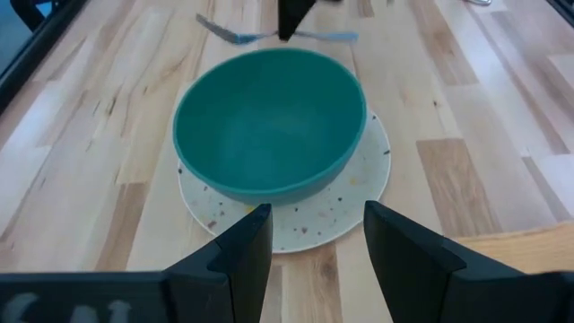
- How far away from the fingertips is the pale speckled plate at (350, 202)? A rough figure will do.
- 0.15 metres.
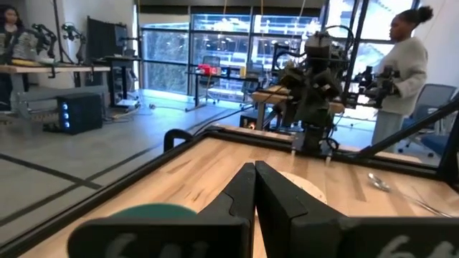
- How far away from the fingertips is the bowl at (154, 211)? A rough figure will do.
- 0.26 metres.
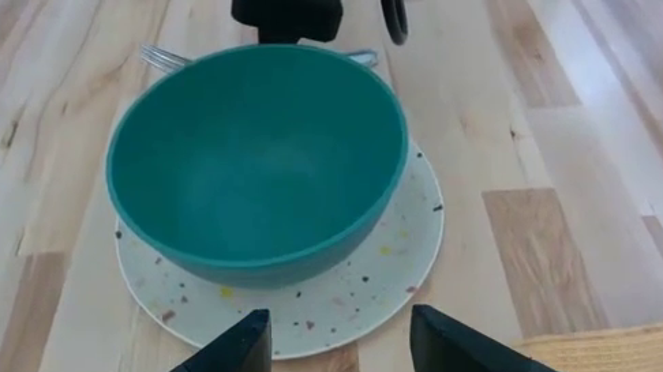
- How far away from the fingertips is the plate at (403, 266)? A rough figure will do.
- 0.15 metres.
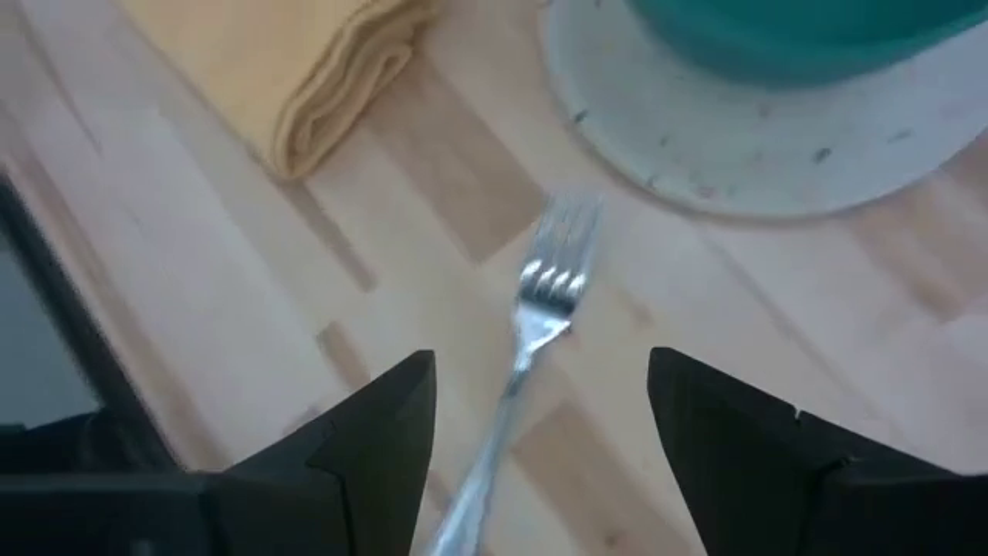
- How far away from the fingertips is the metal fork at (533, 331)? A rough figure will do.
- 0.13 metres.
